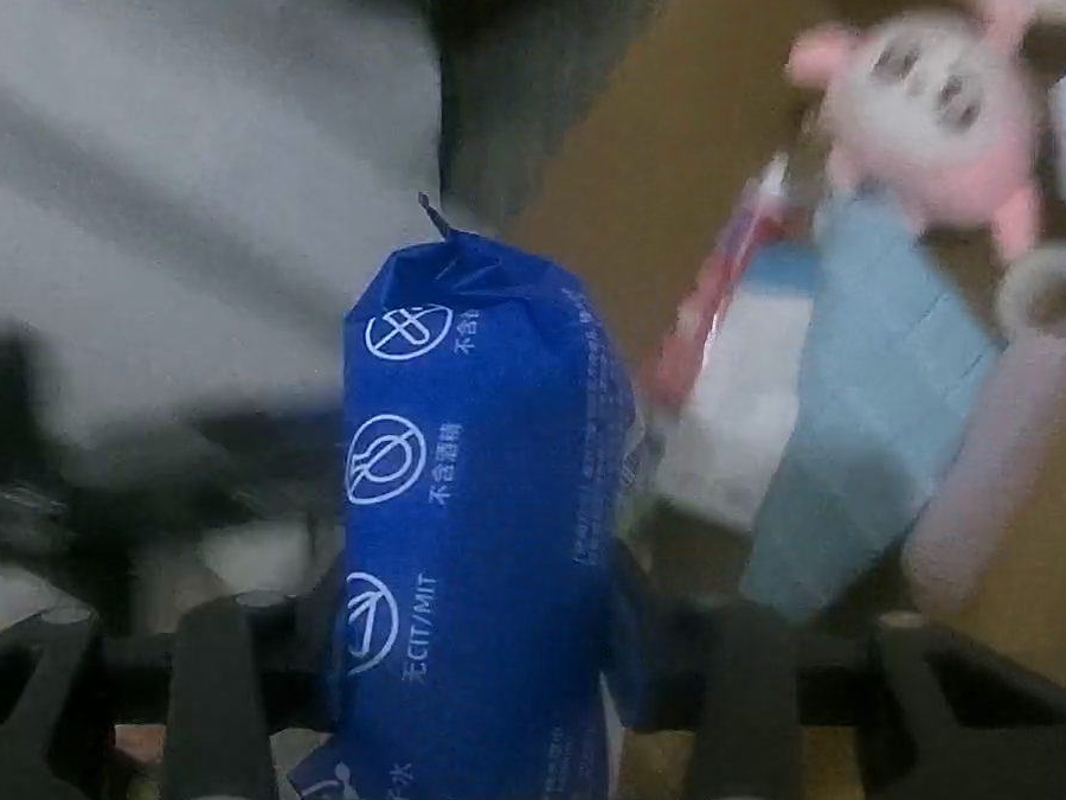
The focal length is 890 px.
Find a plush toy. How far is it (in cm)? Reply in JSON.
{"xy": [930, 106], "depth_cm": 32.7}
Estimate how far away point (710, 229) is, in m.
0.465
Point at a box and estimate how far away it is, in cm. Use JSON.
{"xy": [634, 197], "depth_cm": 44.6}
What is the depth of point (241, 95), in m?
1.278
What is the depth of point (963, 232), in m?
0.358
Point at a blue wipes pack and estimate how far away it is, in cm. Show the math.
Pixel: (482, 379)
Endpoints: (345, 505), (612, 524)
Apparent span = √((612 − 345)² + (524 − 505)²) = 268 px
Real span ≈ 3.3 cm
Depth = focal length × real span / apparent span = 890 × 3.3 / 268 = 11.0 cm
